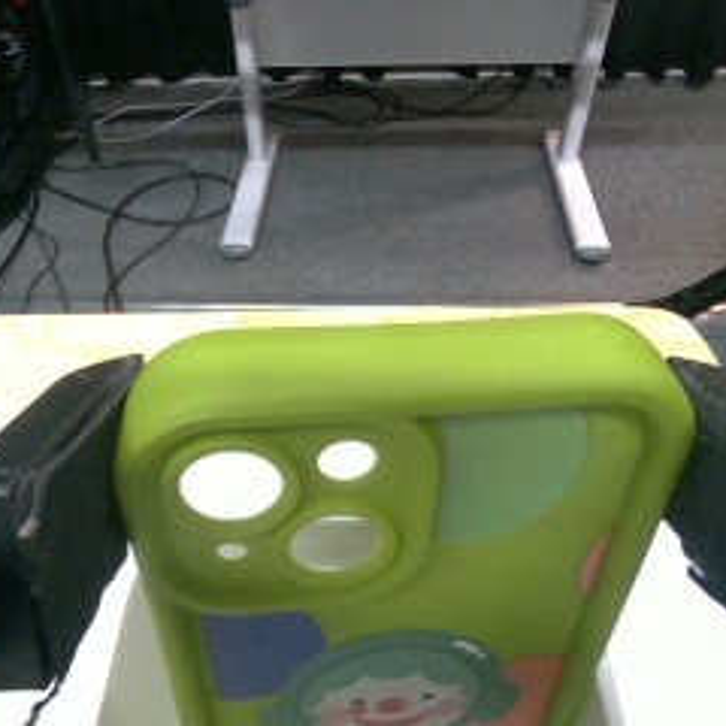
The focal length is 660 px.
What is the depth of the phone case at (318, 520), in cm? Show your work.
Actual span: about 6.9 cm
Opposite edges: (125, 520), (657, 520)
Span in the image = 657 - 125 = 532 px
Distance = focal length * actual span / span in the image = 660 * 6.9 / 532 = 8.6 cm
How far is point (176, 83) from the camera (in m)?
1.98
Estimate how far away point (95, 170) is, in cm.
165.2
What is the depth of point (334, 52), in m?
1.45
